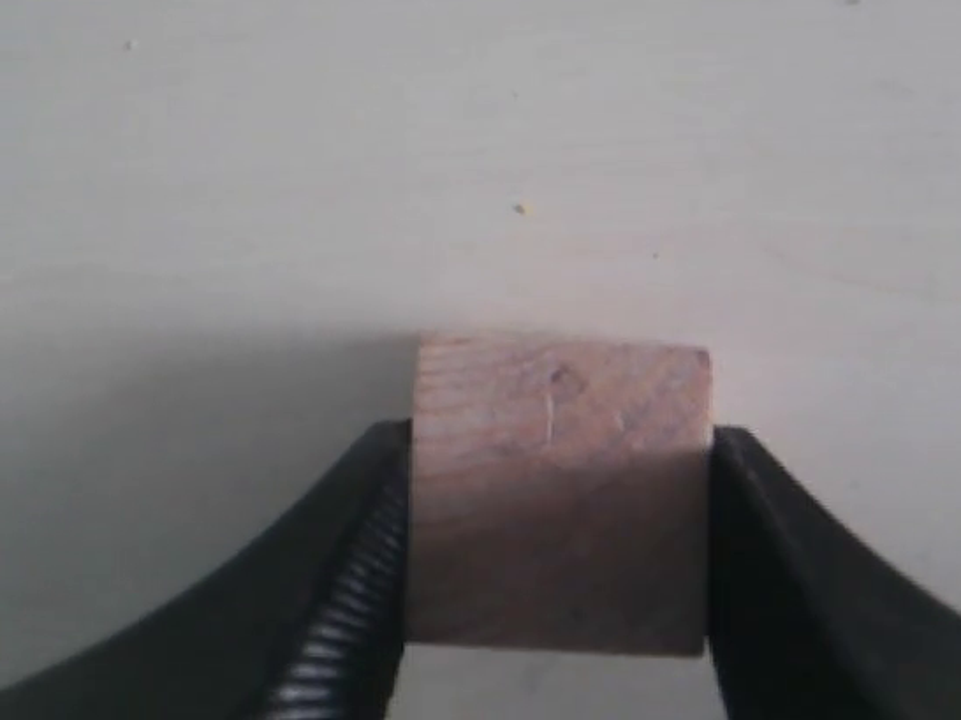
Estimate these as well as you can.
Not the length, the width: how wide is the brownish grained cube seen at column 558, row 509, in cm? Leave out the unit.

3.6

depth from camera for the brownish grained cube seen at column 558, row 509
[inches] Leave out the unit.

4.3

